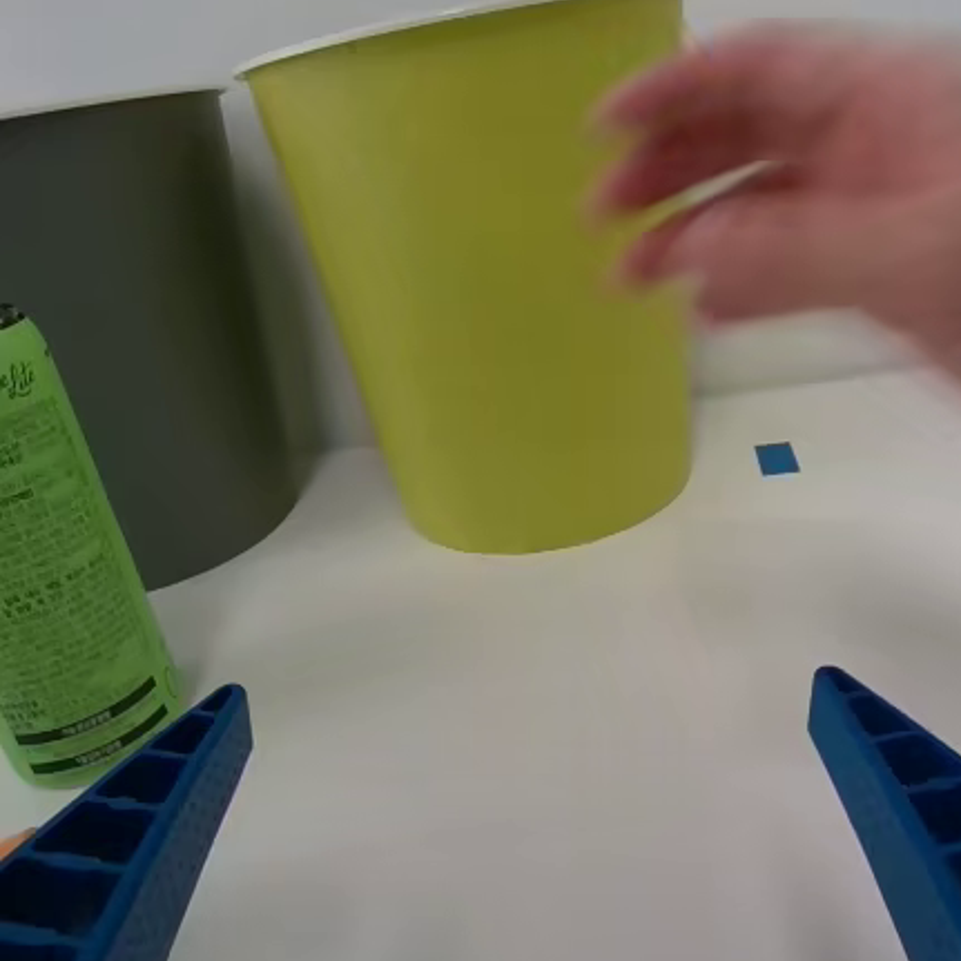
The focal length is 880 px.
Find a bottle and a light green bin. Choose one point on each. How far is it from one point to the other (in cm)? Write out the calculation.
Bottle: at (68, 591), depth ≈ 29.4 cm
Light green bin: at (498, 270), depth ≈ 35.7 cm
Gap across the image ≈ 18.8 cm
Depth gap = 35.7 - 29.4 = 6.3 cm
Total distance = √(gap across the image² + depth gap²) = √(18.8² + 6.3²) = 19.8 cm
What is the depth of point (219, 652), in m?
0.383
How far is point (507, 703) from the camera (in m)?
0.317
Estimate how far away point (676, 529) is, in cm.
41.4
